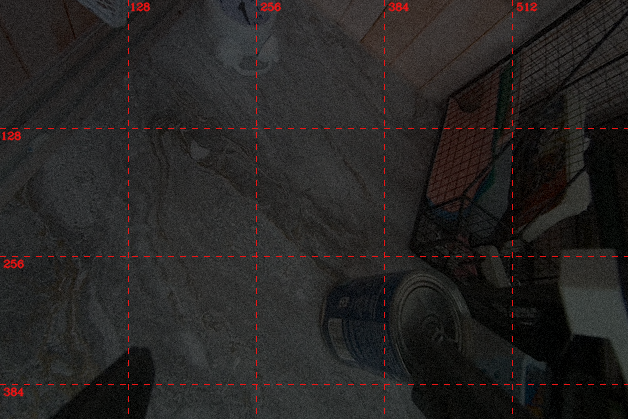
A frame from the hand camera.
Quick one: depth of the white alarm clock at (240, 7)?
13.8 inches.

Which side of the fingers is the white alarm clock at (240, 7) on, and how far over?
Left by 2.3 inches.

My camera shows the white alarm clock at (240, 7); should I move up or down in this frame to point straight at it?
Up.

